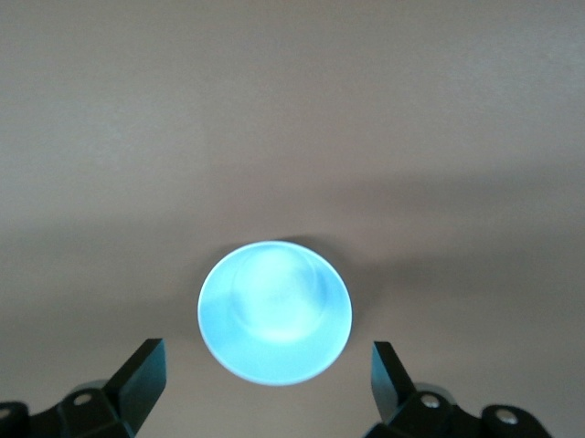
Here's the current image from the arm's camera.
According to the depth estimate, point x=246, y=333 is 31.4 cm from the camera.
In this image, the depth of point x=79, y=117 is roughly 29.3 cm.
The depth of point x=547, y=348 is 32.0 cm.
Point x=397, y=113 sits 28.4 cm from the camera.
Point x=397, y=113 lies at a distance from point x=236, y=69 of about 13.4 cm.
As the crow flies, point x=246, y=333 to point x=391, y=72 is 25.1 cm.
